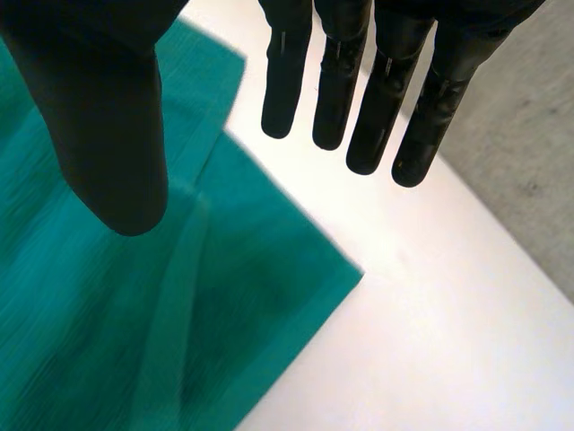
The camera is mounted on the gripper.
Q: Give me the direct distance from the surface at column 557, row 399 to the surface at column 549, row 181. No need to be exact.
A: 32 centimetres
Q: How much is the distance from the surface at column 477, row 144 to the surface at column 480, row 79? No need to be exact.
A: 11 centimetres
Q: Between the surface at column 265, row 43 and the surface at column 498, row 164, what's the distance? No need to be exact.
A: 44 centimetres
